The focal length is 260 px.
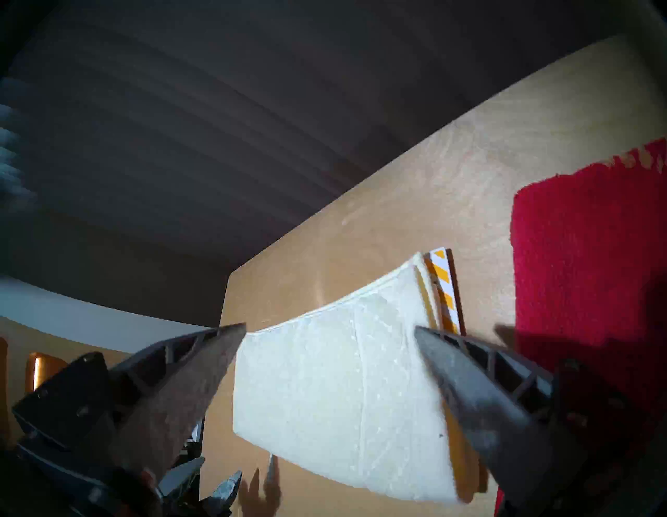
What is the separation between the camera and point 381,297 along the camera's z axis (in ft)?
0.711

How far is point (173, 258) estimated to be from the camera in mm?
1912

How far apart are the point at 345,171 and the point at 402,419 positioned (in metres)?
0.983

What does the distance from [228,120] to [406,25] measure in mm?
624

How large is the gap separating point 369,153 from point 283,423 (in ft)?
2.978

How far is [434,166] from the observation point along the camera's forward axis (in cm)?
23.2

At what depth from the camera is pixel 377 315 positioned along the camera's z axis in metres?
0.211

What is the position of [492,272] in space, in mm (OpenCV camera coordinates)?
(112, 11, 166)

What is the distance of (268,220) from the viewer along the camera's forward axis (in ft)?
4.561

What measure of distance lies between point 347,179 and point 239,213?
2.083ft

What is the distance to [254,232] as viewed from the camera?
4.978ft

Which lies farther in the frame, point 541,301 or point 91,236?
point 91,236

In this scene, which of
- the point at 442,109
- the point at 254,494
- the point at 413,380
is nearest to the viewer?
the point at 413,380

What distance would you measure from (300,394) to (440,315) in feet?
0.600

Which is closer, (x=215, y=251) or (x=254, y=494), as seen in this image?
(x=254, y=494)

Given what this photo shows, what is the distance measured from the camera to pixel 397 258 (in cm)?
23.7

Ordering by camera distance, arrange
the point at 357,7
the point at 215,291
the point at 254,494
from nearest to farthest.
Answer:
the point at 254,494 < the point at 357,7 < the point at 215,291

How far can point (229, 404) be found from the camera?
45.6 cm

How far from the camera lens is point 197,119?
2.717ft

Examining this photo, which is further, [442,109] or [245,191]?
[245,191]

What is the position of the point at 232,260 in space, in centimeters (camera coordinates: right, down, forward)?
(-74.7, 3.1, 191.7)

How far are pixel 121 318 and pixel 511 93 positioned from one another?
5.341 ft

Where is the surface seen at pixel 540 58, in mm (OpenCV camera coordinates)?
(603, -566, 539)
